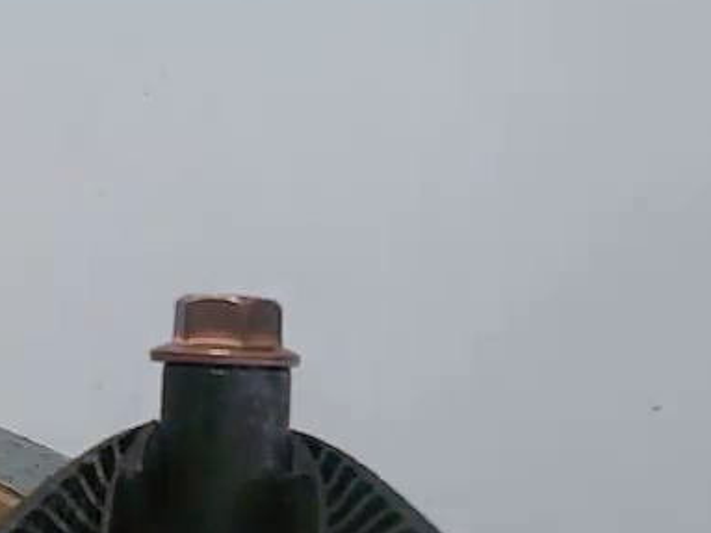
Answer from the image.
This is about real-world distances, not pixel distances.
The estimated distance from the spot at <387, 147> to the spot at <442, 15> is 6.6 cm.
The camera sees the spot at <387, 147> at a depth of 40.4 cm.
The spot at <442, 15> appears at a camera distance of 39.9 cm.
The spot at <86, 389> appears at a camera distance of 42.5 cm.
